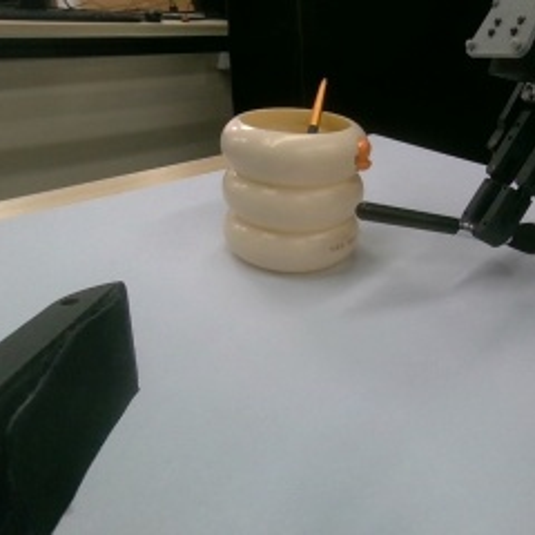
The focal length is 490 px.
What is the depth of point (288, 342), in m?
0.28
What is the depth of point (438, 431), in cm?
22.7
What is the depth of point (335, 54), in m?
1.35
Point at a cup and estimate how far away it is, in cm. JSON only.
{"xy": [293, 188], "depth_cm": 31.5}
